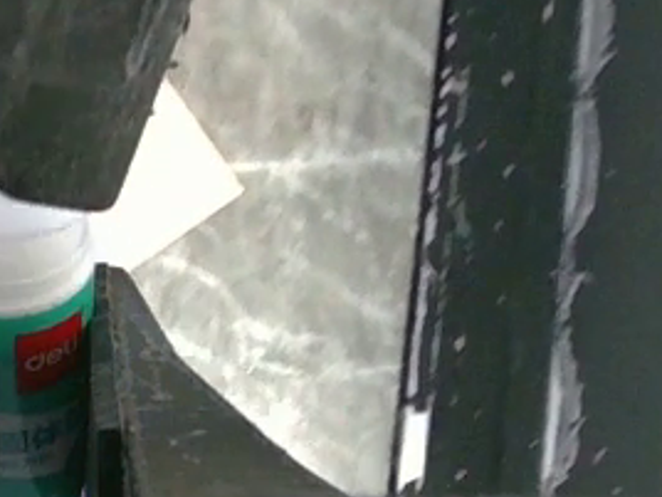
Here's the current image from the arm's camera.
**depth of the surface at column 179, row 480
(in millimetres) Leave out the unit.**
78

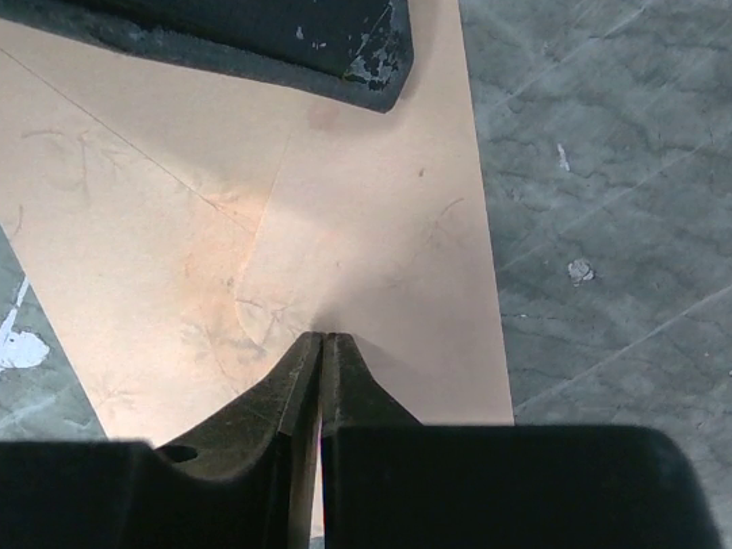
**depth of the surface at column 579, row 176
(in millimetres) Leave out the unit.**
136

